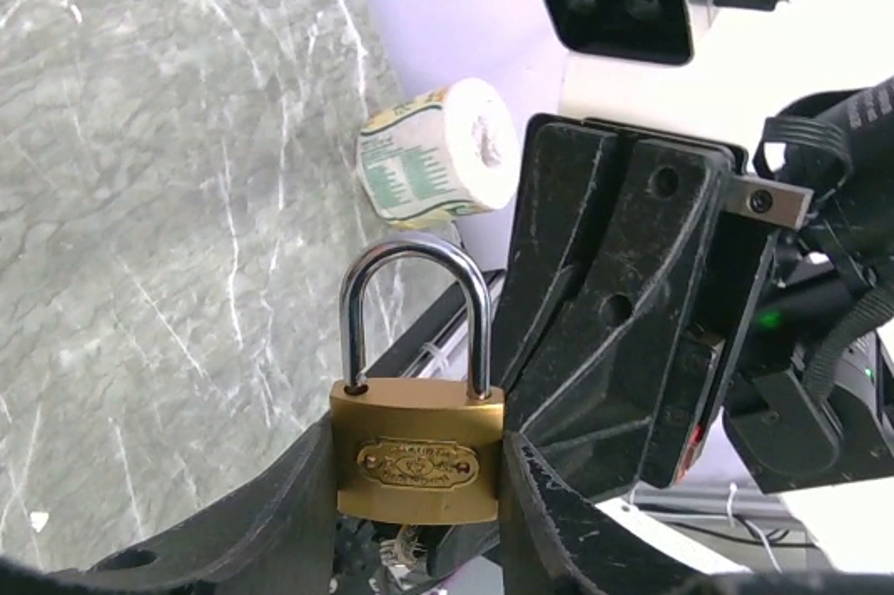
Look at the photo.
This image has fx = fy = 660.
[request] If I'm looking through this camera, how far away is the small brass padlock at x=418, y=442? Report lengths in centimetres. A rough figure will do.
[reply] 14
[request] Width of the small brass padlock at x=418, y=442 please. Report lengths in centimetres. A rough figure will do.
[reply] 3
